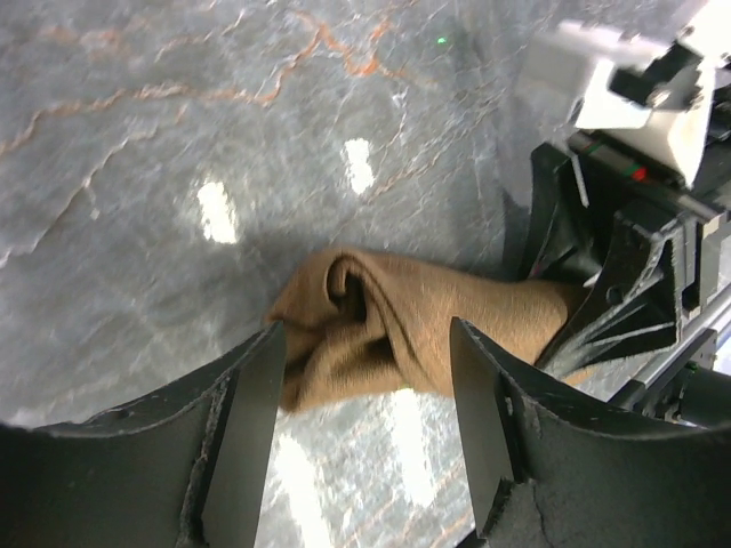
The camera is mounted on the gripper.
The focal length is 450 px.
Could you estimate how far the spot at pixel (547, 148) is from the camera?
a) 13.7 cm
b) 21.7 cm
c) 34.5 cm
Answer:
b)
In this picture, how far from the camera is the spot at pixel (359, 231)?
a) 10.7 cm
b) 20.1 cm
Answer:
b)
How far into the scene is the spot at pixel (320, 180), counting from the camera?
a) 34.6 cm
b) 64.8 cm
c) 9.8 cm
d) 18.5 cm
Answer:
d)
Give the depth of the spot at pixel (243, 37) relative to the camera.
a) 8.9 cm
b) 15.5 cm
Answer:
b)
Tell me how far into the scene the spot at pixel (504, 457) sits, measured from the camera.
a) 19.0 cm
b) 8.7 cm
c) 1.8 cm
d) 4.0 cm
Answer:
b)
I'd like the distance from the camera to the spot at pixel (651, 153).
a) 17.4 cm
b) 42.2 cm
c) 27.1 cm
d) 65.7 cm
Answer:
a)
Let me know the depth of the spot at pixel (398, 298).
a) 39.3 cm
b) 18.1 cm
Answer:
b)
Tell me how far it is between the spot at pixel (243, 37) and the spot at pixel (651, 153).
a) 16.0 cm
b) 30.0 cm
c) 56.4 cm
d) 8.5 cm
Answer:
a)
